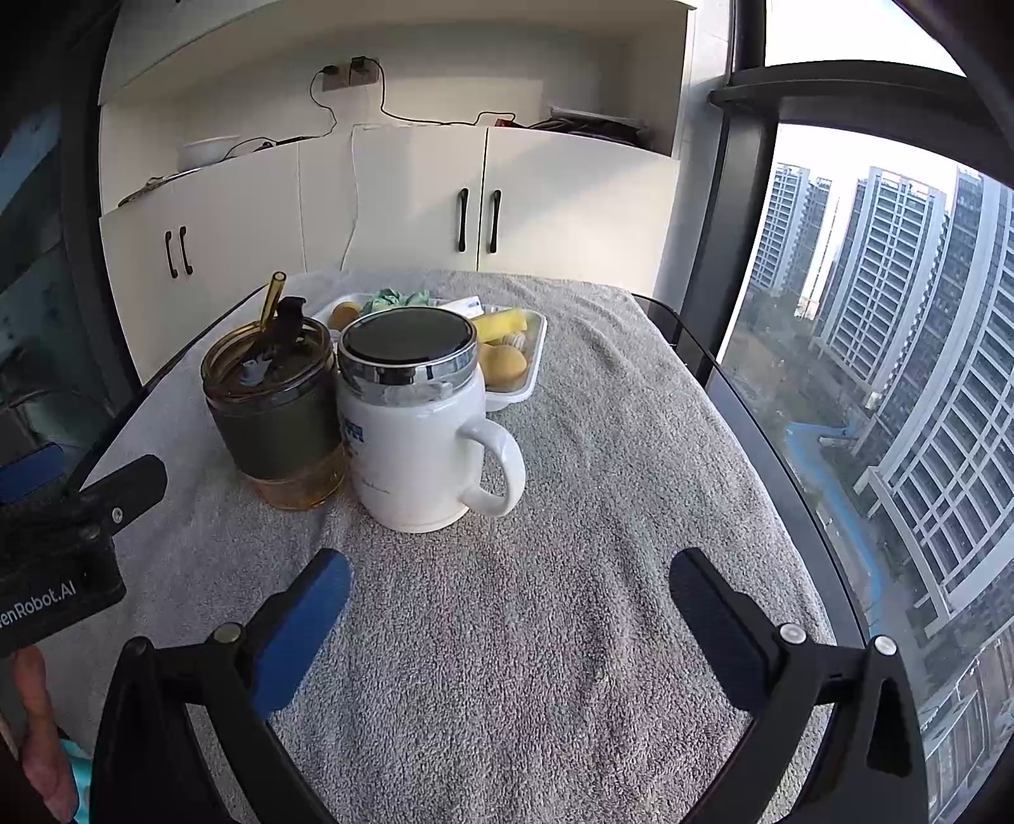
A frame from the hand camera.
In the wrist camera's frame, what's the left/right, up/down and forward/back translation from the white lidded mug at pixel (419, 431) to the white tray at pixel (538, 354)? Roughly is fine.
Right: 7 centimeters, up: 8 centimeters, forward: 18 centimeters
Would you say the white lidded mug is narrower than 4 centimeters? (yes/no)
No
